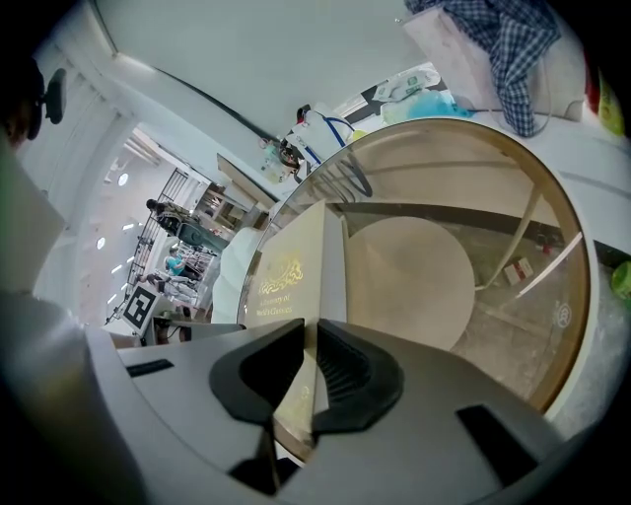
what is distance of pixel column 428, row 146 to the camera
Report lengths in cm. 25.6 centimetres.
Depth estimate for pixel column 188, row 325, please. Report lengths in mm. 145 millimetres.
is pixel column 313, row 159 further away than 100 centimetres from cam Nope.
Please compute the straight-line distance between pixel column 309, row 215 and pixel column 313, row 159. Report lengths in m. 0.556 metres.
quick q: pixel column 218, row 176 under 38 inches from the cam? Nope.
